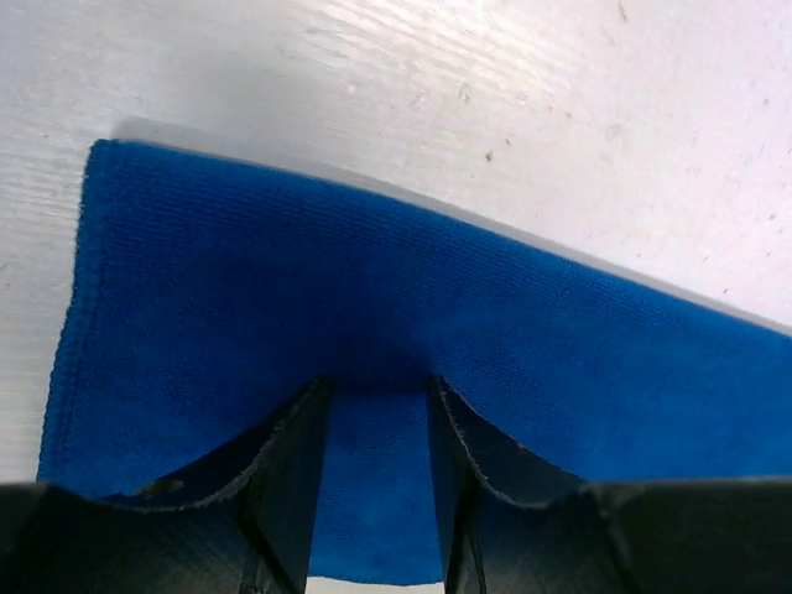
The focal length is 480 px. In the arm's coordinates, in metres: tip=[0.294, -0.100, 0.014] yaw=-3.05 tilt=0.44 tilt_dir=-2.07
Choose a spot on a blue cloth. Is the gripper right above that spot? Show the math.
Blue cloth: pixel (232, 281)
Going straight down, the gripper lands at: (374, 372)
Offset right in the picture: about -0.037 m
Offset up in the picture: about 0.037 m
Picture right, in the arm's axes = (cos(yaw), sin(yaw)) = (cos(-3.05), sin(-3.05)) = (-0.996, -0.091)
Picture up, in the arm's axes = (-sin(yaw), cos(yaw)) = (0.091, -0.996)
Move = offset right * picture right + offset up * picture up = -0.037 * (-0.996, -0.091) + 0.037 * (0.091, -0.996) = (0.040, -0.033) m
New position = tip + move = (0.294, -0.100) + (0.040, -0.033) = (0.334, -0.133) m
Length of the move = sqrt(0.040^2 + (-0.033)^2) = 0.052 m
Lined up (within 0.02 m)? 0.052 >= 0.02, so no
